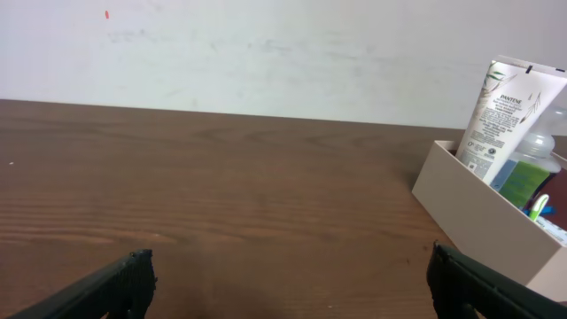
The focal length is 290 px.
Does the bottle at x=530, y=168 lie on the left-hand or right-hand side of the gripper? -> Right.
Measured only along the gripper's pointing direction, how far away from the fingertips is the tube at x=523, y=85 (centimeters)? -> 24.9 cm.
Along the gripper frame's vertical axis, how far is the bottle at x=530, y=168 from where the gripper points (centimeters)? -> Down 9.8 cm.
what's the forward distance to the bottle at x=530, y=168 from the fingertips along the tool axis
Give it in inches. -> 9.9 in.
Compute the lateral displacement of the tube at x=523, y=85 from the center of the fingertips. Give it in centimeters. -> Right 26.3 cm.
